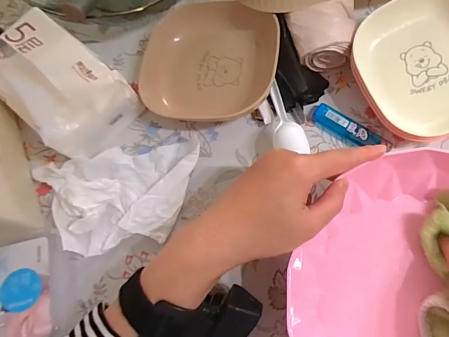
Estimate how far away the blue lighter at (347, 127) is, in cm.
34.6
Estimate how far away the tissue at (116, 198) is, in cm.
31.8
